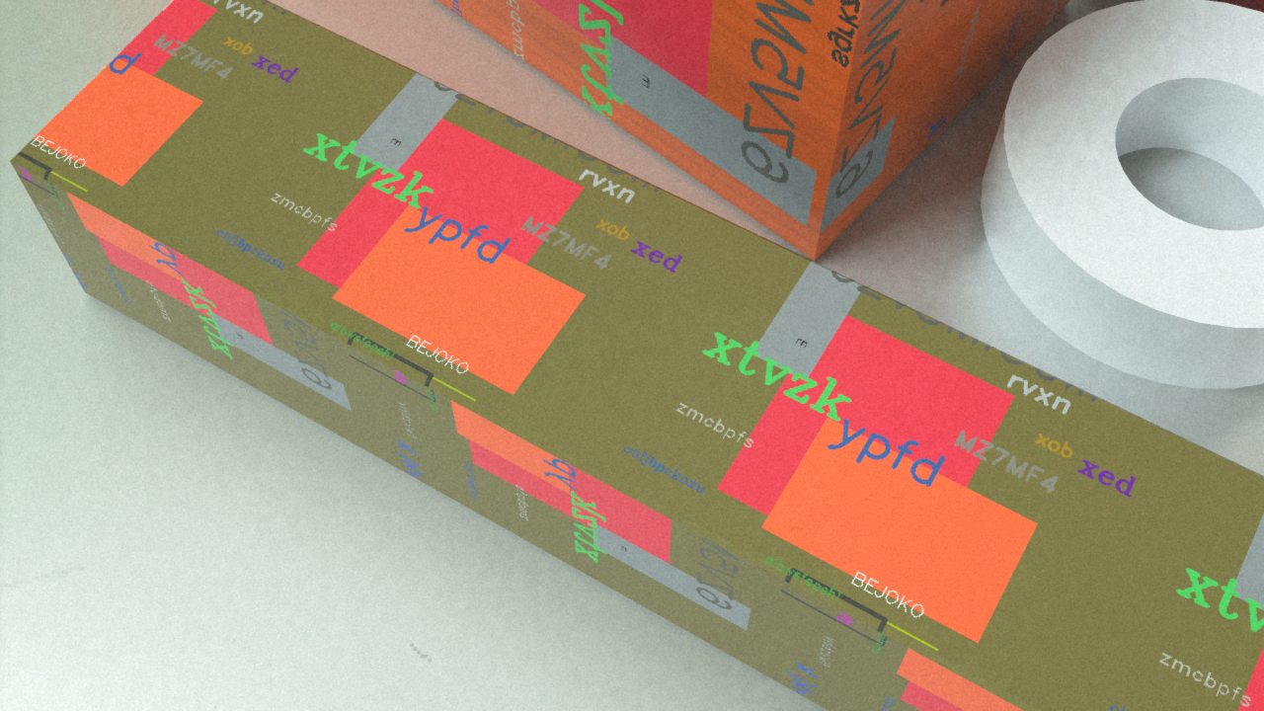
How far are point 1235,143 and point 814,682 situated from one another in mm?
128

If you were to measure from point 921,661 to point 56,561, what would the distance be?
0.435 feet

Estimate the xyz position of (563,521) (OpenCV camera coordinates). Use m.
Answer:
(-0.010, 0.024, 0.217)

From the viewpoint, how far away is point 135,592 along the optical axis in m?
0.229

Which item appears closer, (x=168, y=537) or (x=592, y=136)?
(x=168, y=537)

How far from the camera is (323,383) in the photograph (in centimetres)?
22.7

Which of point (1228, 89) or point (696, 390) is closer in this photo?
point (696, 390)

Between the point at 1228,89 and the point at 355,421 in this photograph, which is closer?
the point at 355,421

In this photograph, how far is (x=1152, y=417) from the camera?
245 mm

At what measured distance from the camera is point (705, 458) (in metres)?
0.199

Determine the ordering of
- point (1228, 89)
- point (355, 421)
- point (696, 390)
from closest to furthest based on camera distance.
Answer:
point (696, 390), point (355, 421), point (1228, 89)

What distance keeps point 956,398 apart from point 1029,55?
10.7 centimetres

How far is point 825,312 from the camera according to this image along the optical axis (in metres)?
0.210

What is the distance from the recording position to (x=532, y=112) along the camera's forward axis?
0.909ft

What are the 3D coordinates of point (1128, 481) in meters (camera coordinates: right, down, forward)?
(0.065, 0.017, 0.197)

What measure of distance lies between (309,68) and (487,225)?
0.136ft

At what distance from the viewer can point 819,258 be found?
10.26 inches

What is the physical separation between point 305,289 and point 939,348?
8.9 cm

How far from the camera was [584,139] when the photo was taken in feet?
0.898

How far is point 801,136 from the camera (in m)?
0.237

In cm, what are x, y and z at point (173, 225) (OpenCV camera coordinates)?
(-6.6, -1.9, 21.8)

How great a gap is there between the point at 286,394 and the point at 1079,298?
128 millimetres

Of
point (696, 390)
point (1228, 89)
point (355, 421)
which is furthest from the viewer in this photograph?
point (1228, 89)
